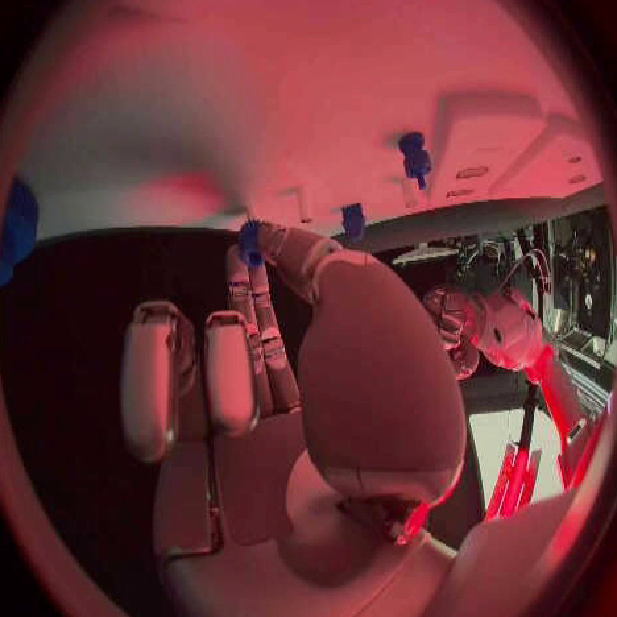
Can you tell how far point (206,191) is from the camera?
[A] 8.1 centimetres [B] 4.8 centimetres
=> A
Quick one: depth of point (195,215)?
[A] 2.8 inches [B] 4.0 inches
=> B
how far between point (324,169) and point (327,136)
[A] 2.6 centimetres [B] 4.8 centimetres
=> A
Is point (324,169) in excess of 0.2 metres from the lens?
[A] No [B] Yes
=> A
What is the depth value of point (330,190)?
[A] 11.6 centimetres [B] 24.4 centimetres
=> A
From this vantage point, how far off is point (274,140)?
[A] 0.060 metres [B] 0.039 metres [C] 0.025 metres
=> A
